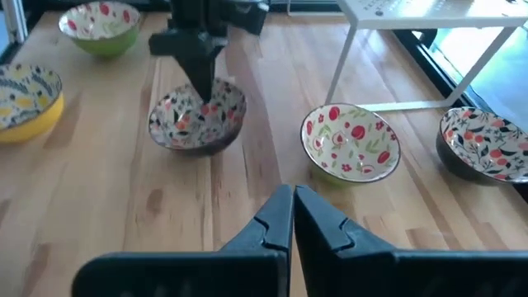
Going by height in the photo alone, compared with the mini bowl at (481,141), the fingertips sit lower.
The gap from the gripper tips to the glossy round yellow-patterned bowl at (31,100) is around 43 centimetres.
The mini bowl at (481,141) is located 40 centimetres from the end effector's fingertips.
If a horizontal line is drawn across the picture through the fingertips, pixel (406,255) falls below it.
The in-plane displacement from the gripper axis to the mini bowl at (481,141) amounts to 29 centimetres right and 7 centimetres down.
